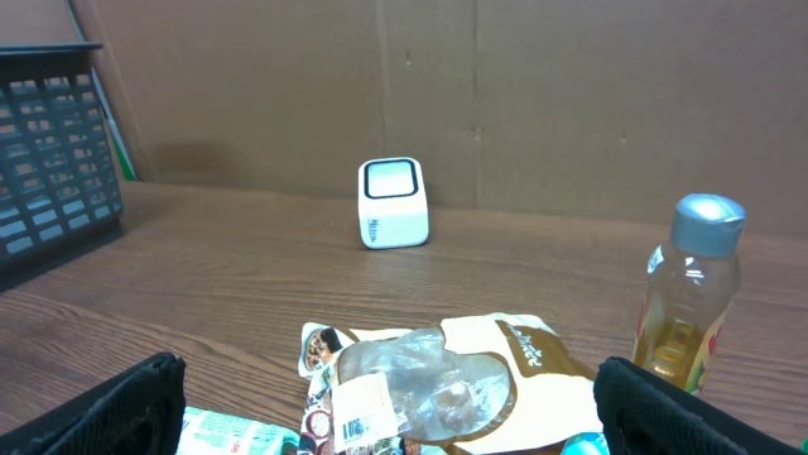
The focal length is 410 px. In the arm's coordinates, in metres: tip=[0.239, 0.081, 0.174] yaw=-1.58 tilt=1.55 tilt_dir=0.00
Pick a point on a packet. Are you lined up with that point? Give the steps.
Packet: at (472, 386)
Where the gripper would land if it went straight down: below the image
Offset right in the image ≈ 0.039 m
Offset up in the image ≈ 0.139 m
Image right, in the arm's axes = (cos(yaw), sin(yaw)) = (cos(-1.58), sin(-1.58)) = (-0.009, -1.000)
Image up, in the arm's axes = (-sin(yaw), cos(yaw)) = (1.000, -0.009)
Move = offset right * image right + offset up * image up = 0.039 * (-0.009, -1.000) + 0.139 * (1.000, -0.009) = (0.139, -0.040) m
New position = tip + move = (0.239, 0.081) + (0.139, -0.040) = (0.378, 0.041) m
Distance to move = sqrt(0.139^2 + (-0.040)^2) = 0.145 m
Lined up (within 0.02 m)? 0.145 >= 0.02, so no
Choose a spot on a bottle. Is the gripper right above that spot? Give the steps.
Bottle: at (695, 271)
Where the gripper would land if it went straight down: below the image
Offset right in the image ≈ 0.170 m
Offset up in the image ≈ 0.138 m
Image right, in the arm's axes = (cos(yaw), sin(yaw)) = (cos(-1.58), sin(-1.58)) = (-0.009, -1.000)
Image up, in the arm's axes = (-sin(yaw), cos(yaw)) = (1.000, -0.009)
Move = offset right * image right + offset up * image up = 0.170 * (-0.009, -1.000) + 0.138 * (1.000, -0.009) = (0.136, -0.171) m
New position = tip + move = (0.239, 0.081) + (0.136, -0.171) = (0.375, -0.090) m
Distance to move = sqrt(0.136^2 + (-0.171)^2) = 0.218 m
Lined up (within 0.02 m)? 0.218 >= 0.02, so no
